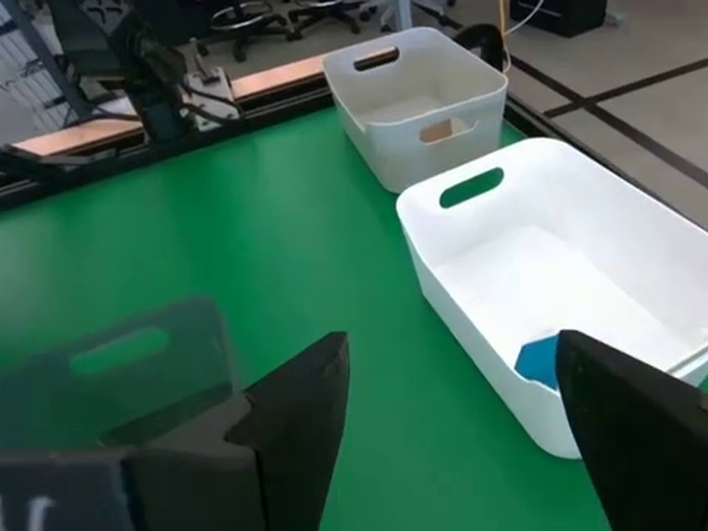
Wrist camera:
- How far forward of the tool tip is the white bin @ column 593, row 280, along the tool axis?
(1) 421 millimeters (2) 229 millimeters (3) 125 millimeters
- (2) 229 millimeters
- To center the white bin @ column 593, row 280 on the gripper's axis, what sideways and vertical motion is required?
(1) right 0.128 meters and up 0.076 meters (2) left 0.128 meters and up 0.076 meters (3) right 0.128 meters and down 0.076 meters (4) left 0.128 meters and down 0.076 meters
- (3) right 0.128 meters and down 0.076 meters
